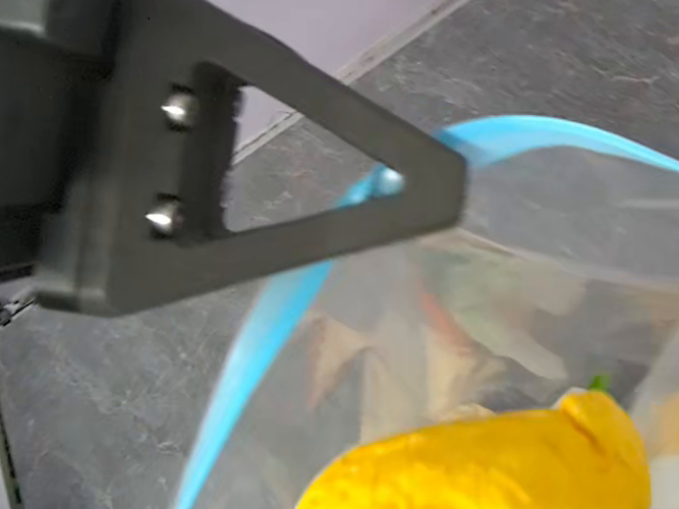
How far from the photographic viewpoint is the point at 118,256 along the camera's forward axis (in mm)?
149

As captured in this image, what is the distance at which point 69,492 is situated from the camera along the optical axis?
560mm

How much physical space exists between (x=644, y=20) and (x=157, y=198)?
571mm

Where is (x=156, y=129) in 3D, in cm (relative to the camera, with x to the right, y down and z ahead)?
(-3.6, -2.5, 14.8)

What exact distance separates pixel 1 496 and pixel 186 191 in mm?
502

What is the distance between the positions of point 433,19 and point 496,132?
572mm

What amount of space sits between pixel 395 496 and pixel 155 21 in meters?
0.104

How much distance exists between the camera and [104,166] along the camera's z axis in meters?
0.147

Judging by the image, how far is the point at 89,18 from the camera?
134mm

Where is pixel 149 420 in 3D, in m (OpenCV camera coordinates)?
(-0.134, 0.113, 0.565)

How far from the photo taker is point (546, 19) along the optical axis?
626mm

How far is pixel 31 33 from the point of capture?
122mm

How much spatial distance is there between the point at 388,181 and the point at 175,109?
4.7cm

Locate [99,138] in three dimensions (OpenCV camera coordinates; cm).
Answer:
(-4.6, -2.3, 14.7)

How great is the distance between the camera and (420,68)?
65.1cm

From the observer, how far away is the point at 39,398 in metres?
0.615

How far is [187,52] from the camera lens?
14.5 centimetres
